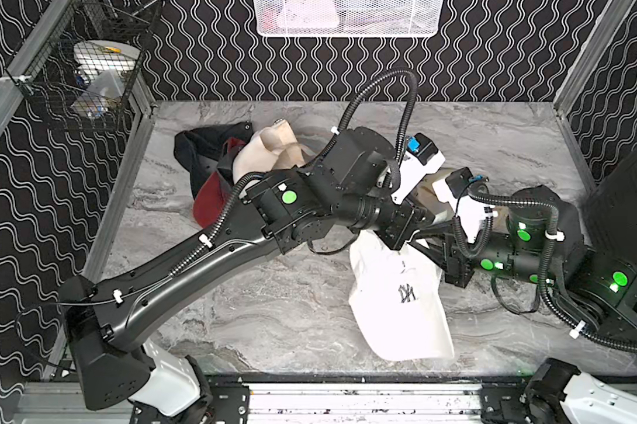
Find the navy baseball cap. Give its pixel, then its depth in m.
(204, 147), 0.996 m
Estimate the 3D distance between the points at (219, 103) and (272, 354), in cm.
69.3
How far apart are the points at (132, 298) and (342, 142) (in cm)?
26.2
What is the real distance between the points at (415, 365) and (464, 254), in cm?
40.0
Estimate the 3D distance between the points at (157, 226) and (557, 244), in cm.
83.2
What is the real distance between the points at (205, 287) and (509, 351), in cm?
65.0
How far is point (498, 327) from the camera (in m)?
0.85
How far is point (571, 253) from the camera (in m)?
0.49
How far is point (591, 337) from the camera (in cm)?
46.4
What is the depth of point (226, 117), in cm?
120.4
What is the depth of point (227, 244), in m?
0.44
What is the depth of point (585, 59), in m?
1.11
